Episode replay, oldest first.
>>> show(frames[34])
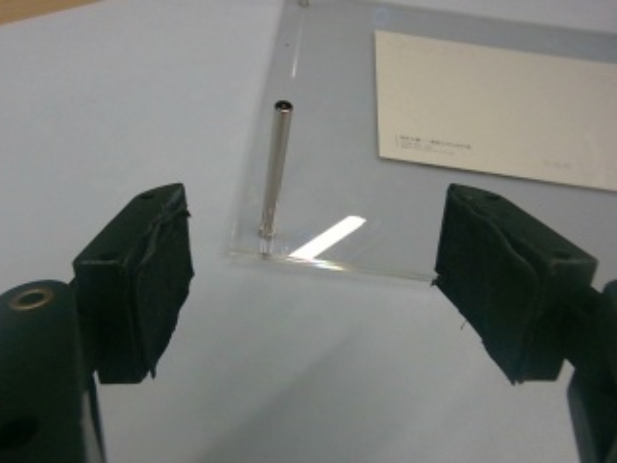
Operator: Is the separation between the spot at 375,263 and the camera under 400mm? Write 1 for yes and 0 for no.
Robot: 1
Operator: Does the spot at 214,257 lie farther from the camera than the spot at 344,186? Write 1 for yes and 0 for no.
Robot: 0
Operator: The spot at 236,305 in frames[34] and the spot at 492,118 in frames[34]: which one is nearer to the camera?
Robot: spot at 236,305 in frames[34]
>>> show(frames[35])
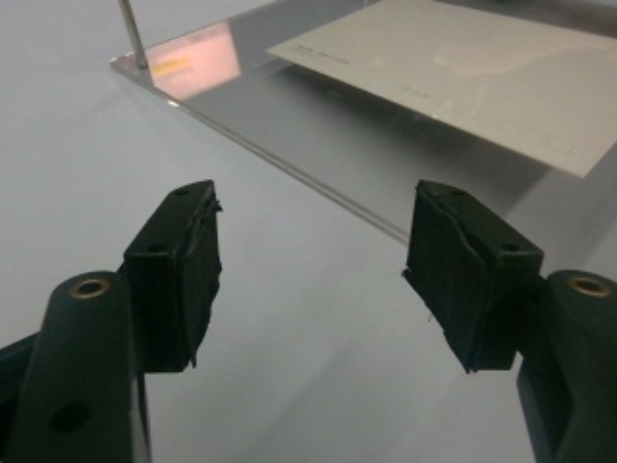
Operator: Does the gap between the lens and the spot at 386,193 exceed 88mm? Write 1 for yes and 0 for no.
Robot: 1
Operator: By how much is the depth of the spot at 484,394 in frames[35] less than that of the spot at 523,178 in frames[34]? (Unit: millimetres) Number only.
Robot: 80
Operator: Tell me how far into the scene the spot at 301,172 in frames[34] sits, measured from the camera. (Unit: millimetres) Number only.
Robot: 212
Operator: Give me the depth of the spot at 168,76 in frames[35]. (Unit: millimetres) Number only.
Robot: 250
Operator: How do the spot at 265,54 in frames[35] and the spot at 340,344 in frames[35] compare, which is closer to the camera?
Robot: spot at 340,344 in frames[35]
